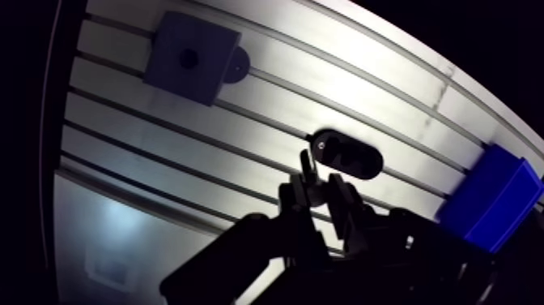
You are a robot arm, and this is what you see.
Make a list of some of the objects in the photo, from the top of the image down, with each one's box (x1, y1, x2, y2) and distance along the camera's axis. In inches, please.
1. black oval plastic part: [310, 129, 384, 180], 14.5 in
2. blue plastic bin: [437, 145, 544, 253], 13.3 in

